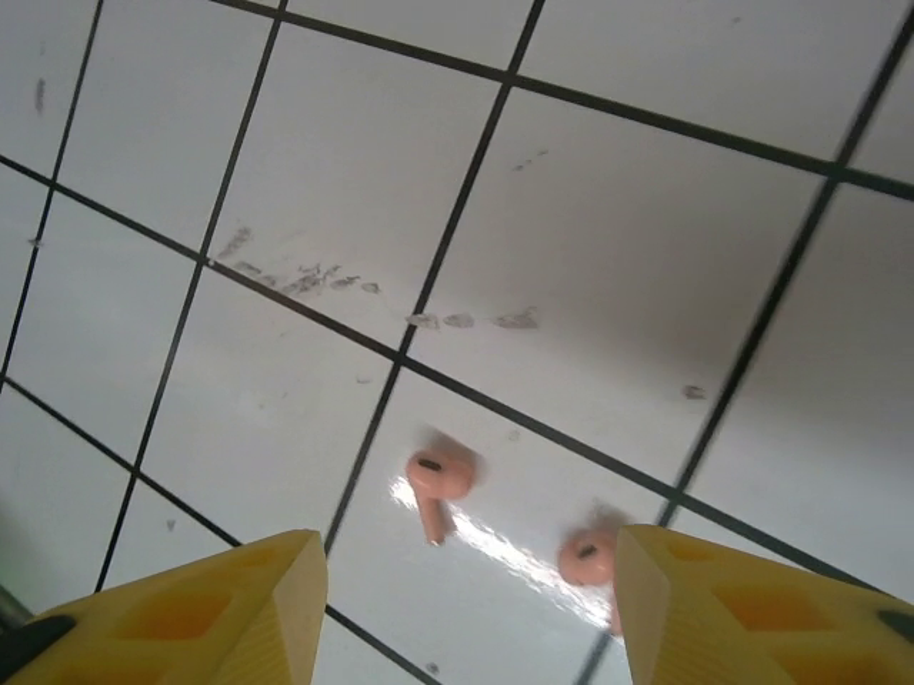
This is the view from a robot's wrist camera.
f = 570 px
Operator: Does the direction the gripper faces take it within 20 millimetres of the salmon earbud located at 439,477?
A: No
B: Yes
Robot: A: No
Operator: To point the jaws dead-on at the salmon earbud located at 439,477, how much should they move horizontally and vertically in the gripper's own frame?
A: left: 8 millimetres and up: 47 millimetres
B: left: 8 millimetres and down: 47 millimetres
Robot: B: left: 8 millimetres and down: 47 millimetres
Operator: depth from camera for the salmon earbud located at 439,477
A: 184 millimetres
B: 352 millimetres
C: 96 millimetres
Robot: A: 184 millimetres
